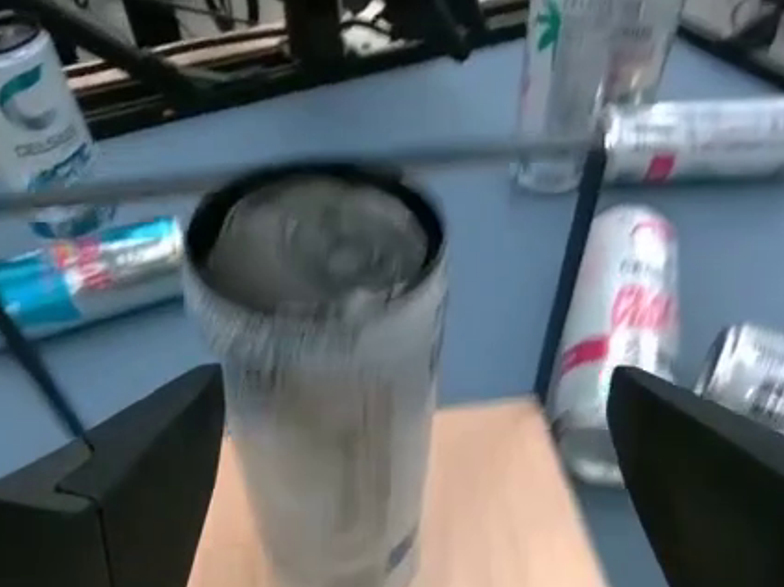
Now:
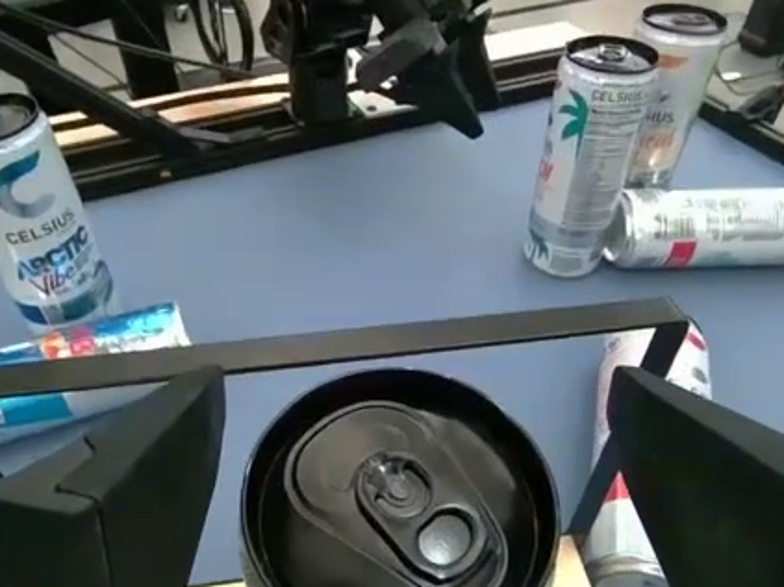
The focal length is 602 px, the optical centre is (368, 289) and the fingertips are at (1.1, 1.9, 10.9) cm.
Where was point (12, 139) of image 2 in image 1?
[16, 51]
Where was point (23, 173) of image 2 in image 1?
[27, 86]
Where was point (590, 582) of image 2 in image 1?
[555, 437]
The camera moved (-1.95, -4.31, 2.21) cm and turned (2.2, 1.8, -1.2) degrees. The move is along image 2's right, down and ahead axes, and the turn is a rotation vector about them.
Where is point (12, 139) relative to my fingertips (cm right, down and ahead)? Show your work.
Match in image 1: (16, 51)
Lens distortion: small
Without the rotation = (16, 51) rotated by (-2.2, -1.8, 1.2) degrees = (0, 66)
Shift in y = 66 - 139 = -73 px
Pixels from centre = 66 - 289 = -223 px
Depth = (focal length * move down - pixels from centre * move ahead) / shift = (602 * (-4.31) - (-223) * 2.21) / (-73) = (-2594.62 - (-492.83)) / (-73) = -2101.79 / (-73) = 28.8 cm
Right of the camera: about -17.3 cm
Down from the camera: about -7.2 cm
From the fingertips = (right, down, depth) - fingertips = (-17.3, -7.2, 28.8) - (1.1, 1.9, 10.9) = (-18.4, -9.1, 17.9) cm
Between the fingers? no
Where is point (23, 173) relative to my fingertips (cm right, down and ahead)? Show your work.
Match in image 1: (27, 86)
Lens distortion: small
Without the rotation = (27, 86) rotated by (-2.2, -1.8, 1.2) degrees = (10, 101)
Shift in y = 101 - 173 = -72 px
Pixels from centre = 101 - 289 = -188 px
Depth = (focal length * move down - pixels from centre * move ahead) / shift = (602 * (-4.31) - (-188) * 2.21) / (-72) = (-2594.62 - (-415.48)) / (-72) = -2179.14 / (-72) = 30.3 cm
Right of the camera: about -17.6 cm
Down from the camera: about -5.9 cm
From the fingertips = (right, down, depth) - fingertips = (-17.6, -5.9, 30.3) - (1.1, 1.9, 10.9) = (-18.7, -7.8, 19.4) cm
Between the fingers? no
